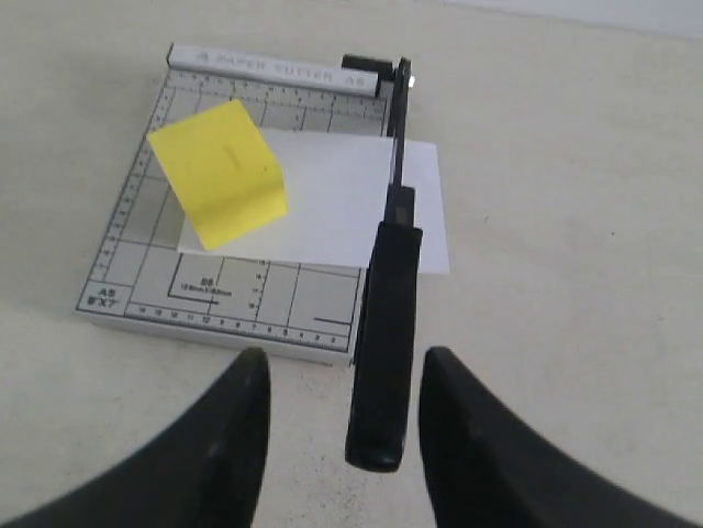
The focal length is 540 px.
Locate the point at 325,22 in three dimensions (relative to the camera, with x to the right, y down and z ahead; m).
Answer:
(-0.022, -0.202, 0.504)

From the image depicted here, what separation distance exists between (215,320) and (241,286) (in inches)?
1.05

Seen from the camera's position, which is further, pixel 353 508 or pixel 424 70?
pixel 424 70

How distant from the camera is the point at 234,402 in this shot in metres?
0.090

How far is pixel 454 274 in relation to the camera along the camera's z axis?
397mm

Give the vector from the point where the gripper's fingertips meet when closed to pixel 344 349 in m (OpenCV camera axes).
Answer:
(-0.003, 0.035, 0.214)

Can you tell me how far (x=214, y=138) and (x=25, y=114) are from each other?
0.226m

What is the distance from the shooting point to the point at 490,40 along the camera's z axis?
1.635ft

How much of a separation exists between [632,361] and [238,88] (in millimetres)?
346

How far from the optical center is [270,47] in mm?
489

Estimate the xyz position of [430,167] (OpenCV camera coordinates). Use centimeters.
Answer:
(6.5, -5.9, 43.4)

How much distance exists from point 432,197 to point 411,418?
166mm

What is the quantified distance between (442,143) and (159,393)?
0.933 ft

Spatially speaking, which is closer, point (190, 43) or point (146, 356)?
point (146, 356)

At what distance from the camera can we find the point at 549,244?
1.341 feet

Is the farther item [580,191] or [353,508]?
[580,191]

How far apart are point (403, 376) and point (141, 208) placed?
10.30 inches

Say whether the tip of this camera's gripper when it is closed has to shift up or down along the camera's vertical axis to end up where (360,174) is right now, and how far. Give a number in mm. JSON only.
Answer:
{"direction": "up", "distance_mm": 80}

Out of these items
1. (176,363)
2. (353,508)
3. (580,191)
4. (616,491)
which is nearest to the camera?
(616,491)

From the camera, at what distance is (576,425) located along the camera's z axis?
1.159 ft

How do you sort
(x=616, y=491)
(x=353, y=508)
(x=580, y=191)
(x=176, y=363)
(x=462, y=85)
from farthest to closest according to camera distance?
(x=462, y=85) → (x=580, y=191) → (x=176, y=363) → (x=353, y=508) → (x=616, y=491)

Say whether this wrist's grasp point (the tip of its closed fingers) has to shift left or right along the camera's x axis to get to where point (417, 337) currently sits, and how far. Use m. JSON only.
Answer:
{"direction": "right", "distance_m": 0.048}

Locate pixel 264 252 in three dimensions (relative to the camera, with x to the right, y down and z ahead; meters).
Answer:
(-0.057, 0.007, 0.360)

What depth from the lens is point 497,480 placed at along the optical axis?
7.1 centimetres

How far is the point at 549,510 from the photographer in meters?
0.062

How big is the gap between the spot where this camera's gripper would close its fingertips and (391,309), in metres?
0.071

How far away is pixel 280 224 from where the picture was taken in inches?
14.56
